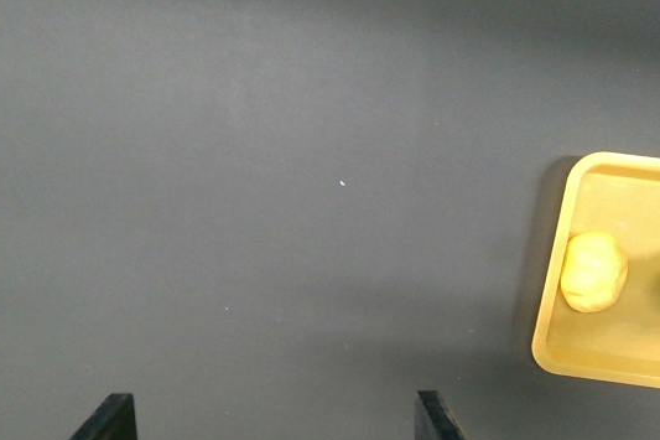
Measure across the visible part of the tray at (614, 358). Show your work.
Real size ≈ 26.4 cm
Edges: (613, 382), (639, 156)
Size in the image = √((639 - 613)² + (382 - 156)²) = 227 px
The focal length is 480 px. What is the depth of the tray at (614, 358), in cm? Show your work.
Distance from the camera = focal length · real size / size in the image = 480 · 26.4 / 227 = 55.8 cm
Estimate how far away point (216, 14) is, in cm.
55.2
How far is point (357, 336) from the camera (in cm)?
60.6
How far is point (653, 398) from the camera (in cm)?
59.4
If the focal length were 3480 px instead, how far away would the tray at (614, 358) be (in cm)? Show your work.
Distance from the camera = focal length · real size / size in the image = 3480 · 26.4 / 227 = 404.7 cm
